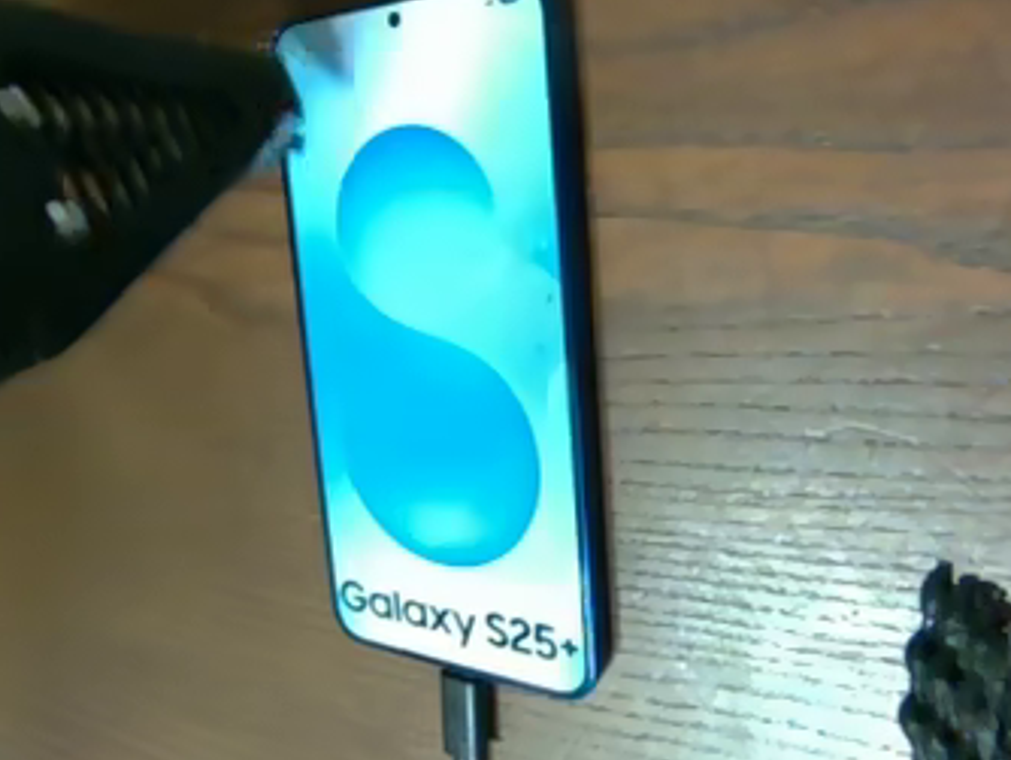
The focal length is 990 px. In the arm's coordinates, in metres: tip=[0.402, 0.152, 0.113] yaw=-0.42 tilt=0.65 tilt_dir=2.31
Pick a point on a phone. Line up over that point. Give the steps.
Phone: at (440, 222)
Going straight down, the gripper lands at: (753, 436)
Gap right in the picture ~ -0.066 m
Gap up in the picture ~ 0.040 m
Picture right, in the arm's axes = (cos(yaw), sin(yaw)) = (cos(-0.42), sin(-0.42)) = (0.913, -0.408)
Picture up, in the arm's axes = (-sin(yaw), cos(yaw)) = (0.408, 0.913)
Move = gap right * picture right + gap up * picture up = -0.066 * (0.913, -0.408) + 0.040 * (0.408, 0.913) = (-0.044, 0.063) m
Goal = tip + move = (0.402, 0.152) + (-0.044, 0.063) = (0.358, 0.215) m
Distance to move = sqrt((-0.044)**2 + 0.063**2) = 0.077 m
Lined up before the move (within 0.02 m)? 0.077 >= 0.02, so no
